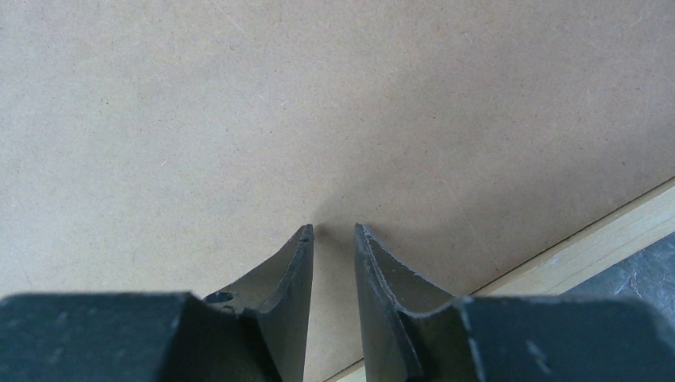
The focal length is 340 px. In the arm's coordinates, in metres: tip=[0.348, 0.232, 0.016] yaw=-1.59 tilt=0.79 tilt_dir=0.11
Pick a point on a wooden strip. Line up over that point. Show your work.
Wooden strip: at (631, 228)
Spot straight below the gripper: (335, 228)
Offset right in the image ≈ 0.119 m
Offset up in the image ≈ 0.004 m
Image right, in the arm's axes = (cos(yaw), sin(yaw)) = (cos(-1.59), sin(-1.59)) = (-0.019, -1.000)
Image up, in the arm's axes = (-sin(yaw), cos(yaw)) = (1.000, -0.019)
Move = offset right * image right + offset up * image up = 0.119 * (-0.019, -1.000) + 0.004 * (1.000, -0.019) = (0.002, -0.119) m
Target = tip + move = (0.348, 0.232) + (0.002, -0.119) = (0.350, 0.113) m
Length of the move = sqrt(0.002^2 + (-0.119)^2) = 0.119 m
Lined up already (within 0.02 m)? 0.119 >= 0.02, so no
